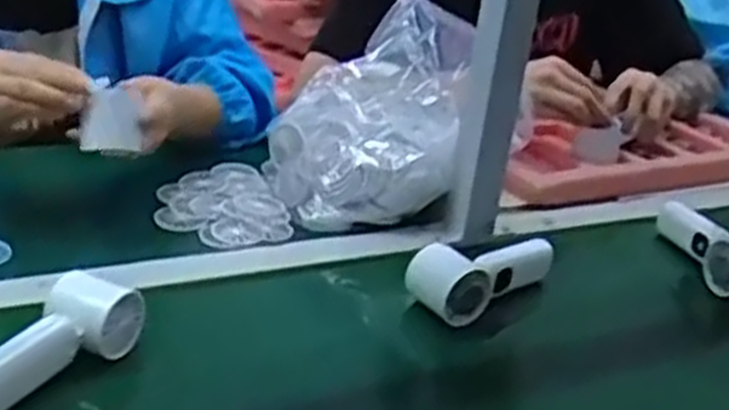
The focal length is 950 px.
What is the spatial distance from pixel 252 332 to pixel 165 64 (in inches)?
14.89

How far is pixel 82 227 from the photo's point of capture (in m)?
1.090

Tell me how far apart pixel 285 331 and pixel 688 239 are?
1.393 feet

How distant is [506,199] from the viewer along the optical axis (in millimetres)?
1074

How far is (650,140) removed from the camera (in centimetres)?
118.8

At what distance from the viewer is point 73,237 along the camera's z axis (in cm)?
109.4

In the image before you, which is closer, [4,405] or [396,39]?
[4,405]

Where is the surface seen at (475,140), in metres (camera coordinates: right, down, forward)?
(0.105, -0.061, 0.905)

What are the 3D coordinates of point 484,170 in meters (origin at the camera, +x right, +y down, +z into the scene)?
(0.116, -0.033, 0.920)

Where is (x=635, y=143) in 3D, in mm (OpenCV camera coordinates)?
(335, -75, 1193)

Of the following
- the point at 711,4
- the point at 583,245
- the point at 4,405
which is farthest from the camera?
the point at 711,4

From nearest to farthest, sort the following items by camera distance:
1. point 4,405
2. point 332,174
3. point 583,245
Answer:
1. point 4,405
2. point 332,174
3. point 583,245

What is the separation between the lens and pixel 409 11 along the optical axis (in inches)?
40.36

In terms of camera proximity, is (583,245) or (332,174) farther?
(583,245)

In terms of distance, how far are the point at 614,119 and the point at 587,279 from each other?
0.223 metres

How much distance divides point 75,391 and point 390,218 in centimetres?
36.9

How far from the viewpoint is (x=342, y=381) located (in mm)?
953

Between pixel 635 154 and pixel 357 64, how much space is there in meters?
0.365

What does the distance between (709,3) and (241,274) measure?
1033 millimetres

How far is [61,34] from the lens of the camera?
1100mm

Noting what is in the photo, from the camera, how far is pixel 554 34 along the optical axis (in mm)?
1395

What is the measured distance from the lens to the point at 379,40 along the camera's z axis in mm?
1081

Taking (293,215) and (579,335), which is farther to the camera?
(579,335)
